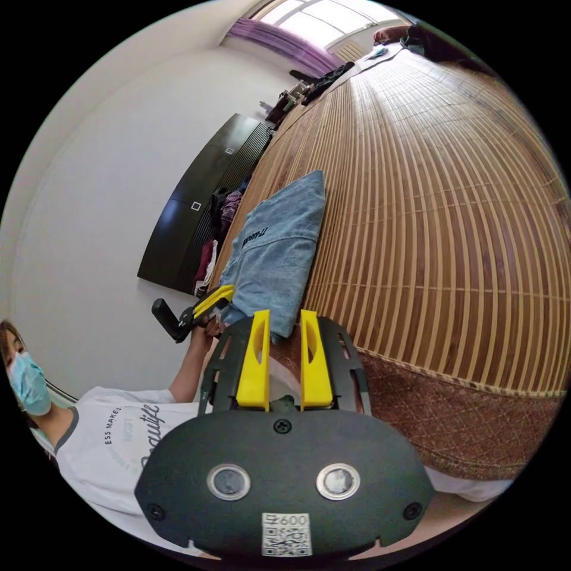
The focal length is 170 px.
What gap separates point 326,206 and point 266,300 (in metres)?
0.16

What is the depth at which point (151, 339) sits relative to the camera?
3.635ft

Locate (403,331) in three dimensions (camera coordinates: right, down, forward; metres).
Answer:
(0.086, 0.026, 0.104)

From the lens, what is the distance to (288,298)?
0.20 metres

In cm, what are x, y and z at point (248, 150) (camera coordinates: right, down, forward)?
(-36.0, -138.6, 125.1)

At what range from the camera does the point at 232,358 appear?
0.247ft

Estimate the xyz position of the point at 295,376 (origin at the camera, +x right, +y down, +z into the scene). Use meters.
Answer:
(0.011, 0.091, 0.178)

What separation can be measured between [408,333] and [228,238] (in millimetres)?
872

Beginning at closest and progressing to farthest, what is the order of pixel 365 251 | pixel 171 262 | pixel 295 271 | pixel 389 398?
pixel 389 398 → pixel 365 251 → pixel 295 271 → pixel 171 262

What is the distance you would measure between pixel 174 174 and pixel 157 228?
51.2 centimetres

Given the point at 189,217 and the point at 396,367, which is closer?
the point at 396,367

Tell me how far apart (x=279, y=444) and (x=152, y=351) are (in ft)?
5.29

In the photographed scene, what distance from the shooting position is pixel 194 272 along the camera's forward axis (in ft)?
3.98

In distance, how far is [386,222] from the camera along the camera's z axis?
134 mm

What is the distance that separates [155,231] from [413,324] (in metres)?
1.53

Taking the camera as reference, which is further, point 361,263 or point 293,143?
point 293,143

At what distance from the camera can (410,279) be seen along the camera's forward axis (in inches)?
4.23

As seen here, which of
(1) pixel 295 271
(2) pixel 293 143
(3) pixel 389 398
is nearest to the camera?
(3) pixel 389 398

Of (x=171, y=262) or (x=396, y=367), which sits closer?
(x=396, y=367)

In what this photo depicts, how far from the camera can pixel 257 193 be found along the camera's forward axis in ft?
2.04

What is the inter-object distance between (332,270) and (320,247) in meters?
0.05

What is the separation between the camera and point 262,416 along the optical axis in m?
0.05

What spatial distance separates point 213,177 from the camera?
3.818 feet
